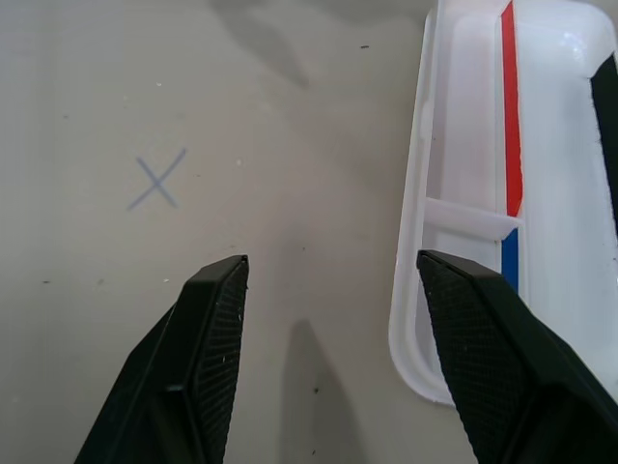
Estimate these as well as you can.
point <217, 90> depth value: 179 mm
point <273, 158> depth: 165 mm
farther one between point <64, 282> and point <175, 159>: point <175, 159>
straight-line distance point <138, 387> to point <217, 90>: 150 mm
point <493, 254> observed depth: 150 mm
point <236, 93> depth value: 179 mm
